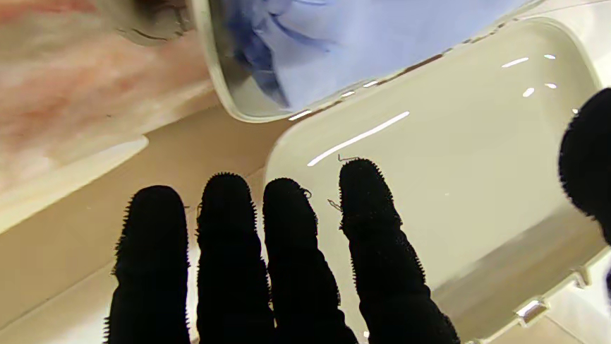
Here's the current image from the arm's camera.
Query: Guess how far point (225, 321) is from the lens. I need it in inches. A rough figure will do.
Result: 4 in
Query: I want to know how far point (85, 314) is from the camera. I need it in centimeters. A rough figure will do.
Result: 25 cm
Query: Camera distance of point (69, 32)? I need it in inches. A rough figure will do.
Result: 8 in
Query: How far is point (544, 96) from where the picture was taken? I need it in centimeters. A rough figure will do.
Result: 33 cm
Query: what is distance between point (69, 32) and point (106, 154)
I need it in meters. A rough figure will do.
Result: 0.13 m
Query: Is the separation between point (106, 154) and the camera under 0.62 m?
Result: yes
